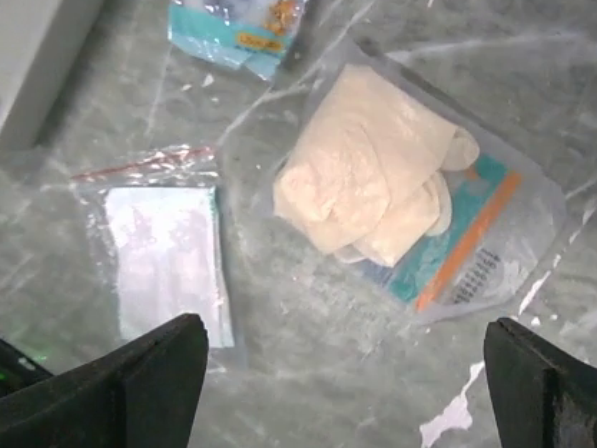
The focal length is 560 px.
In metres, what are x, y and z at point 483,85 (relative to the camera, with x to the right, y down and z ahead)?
(0.083, -0.062, 0.249)

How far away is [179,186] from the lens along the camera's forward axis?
1.019ft

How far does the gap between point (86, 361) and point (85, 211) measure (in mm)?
94

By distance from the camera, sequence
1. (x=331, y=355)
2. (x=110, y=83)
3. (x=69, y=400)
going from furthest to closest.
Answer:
(x=110, y=83) → (x=331, y=355) → (x=69, y=400)

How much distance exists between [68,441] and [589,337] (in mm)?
238

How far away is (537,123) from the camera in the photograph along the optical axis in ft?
0.80

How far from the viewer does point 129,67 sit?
0.31 metres

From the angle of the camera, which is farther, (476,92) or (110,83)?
(110,83)

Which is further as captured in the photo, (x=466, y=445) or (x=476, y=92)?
(x=466, y=445)

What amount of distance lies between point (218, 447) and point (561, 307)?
0.21 m

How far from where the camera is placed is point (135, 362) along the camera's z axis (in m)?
0.11

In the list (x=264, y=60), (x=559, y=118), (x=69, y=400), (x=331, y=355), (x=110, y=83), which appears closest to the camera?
(x=69, y=400)

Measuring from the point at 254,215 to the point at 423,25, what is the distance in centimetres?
12.5

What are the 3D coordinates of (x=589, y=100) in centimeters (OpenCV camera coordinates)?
(12.6, -5.4, 23.4)

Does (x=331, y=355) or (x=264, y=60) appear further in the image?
(x=331, y=355)

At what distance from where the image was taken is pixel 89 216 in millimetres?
337

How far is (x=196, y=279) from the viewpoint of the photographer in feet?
1.03

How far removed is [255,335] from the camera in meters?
0.31

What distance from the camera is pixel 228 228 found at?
306 mm

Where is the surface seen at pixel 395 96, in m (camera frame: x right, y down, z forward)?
(0.044, -0.057, 0.255)

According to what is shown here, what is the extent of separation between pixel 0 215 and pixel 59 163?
0.06 m

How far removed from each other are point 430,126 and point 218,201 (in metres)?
0.12

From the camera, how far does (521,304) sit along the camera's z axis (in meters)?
0.26
